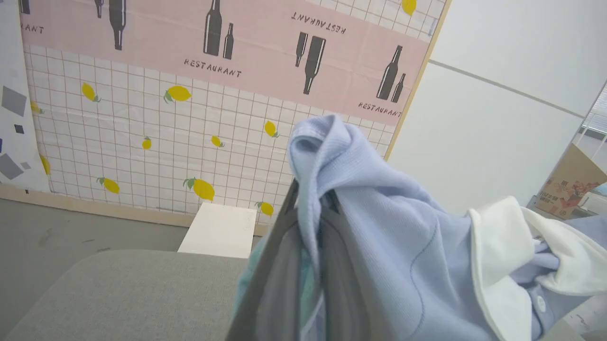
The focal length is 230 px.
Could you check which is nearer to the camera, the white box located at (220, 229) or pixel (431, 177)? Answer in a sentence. Of the white box located at (220, 229) and pixel (431, 177), nearest the camera position is the white box located at (220, 229).
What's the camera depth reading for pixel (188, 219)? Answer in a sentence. The camera is separated from pixel (188, 219) by 94.1 centimeters.
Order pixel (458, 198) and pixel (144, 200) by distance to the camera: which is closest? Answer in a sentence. Measured from the camera, the closer of pixel (458, 198) and pixel (144, 200) is pixel (144, 200).
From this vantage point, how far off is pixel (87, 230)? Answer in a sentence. Pixel (87, 230) has a depth from the camera of 82.4 centimeters.
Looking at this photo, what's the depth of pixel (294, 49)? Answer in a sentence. Looking through the camera, pixel (294, 49) is about 72.4 centimeters away.
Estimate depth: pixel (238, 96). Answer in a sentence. From where the picture was taken, pixel (238, 96) is about 76.2 centimeters away.
